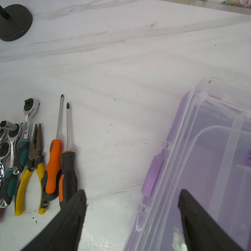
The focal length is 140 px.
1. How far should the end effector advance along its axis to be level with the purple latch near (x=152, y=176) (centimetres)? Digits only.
6.7
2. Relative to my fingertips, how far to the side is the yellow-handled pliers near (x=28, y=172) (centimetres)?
left by 19.9
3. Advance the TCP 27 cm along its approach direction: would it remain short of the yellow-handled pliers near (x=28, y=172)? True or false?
false
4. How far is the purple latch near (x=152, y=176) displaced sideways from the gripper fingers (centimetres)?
right by 2.9
